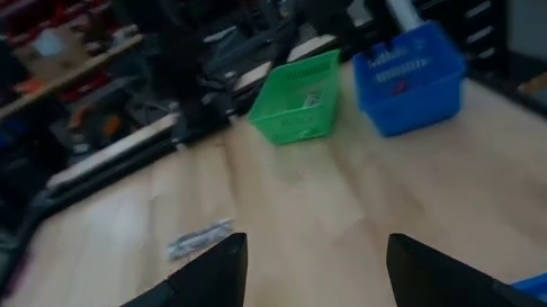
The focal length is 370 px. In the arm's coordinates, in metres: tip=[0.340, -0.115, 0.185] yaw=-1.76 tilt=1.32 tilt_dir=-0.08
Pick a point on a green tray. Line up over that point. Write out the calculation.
Green tray: pixel (283, 118)
Where the gripper would land: below the picture
Error right in the picture ≈ -0.071 m
Error up in the picture ≈ 0.370 m
Picture right, in the arm's axes = (cos(yaw), sin(yaw)) = (cos(-1.76), sin(-1.76)) = (-0.188, -0.982)
Picture up, in the arm's axes = (-sin(yaw), cos(yaw)) = (0.982, -0.188)
Move = error right × picture right + error up × picture up = -0.071 × (-0.188, -0.982) + 0.370 × (0.982, -0.188) = (0.377, 0.000) m
Goal = tip + move = (0.340, -0.115) + (0.377, 0.000) = (0.717, -0.115) m
Length of the move = √(0.377² + 0.000²) = 0.377 m
Lined up before moving (within 0.02 m)? 0.377 ≥ 0.02, so no
